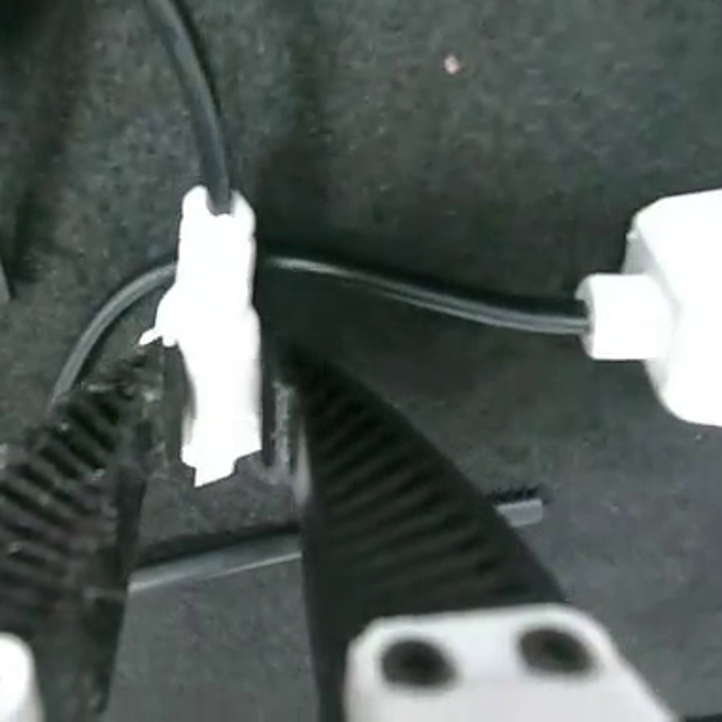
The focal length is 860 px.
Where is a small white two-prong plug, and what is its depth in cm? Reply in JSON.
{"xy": [220, 326], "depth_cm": 11.5}
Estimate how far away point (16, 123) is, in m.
0.116
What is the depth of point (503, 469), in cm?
14.6
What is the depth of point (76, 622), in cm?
8.5
